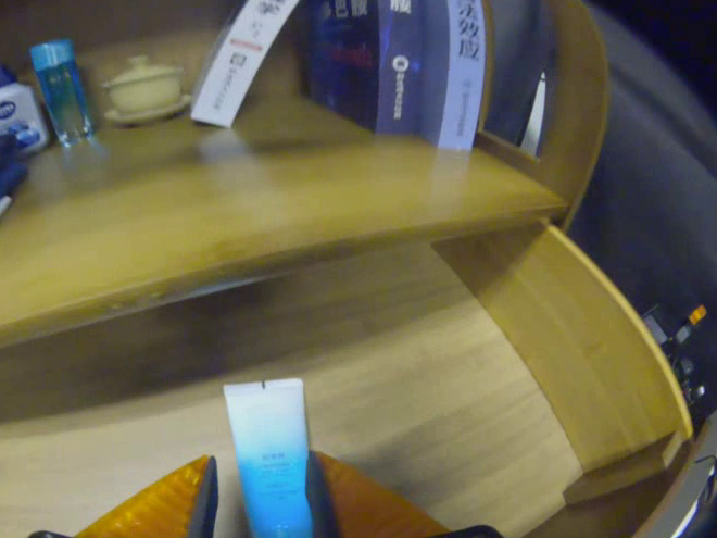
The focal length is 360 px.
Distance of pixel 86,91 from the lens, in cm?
25.9 cm

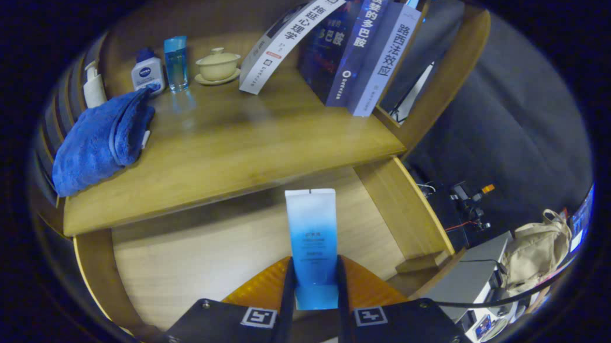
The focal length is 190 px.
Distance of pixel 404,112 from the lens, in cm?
98.0 cm

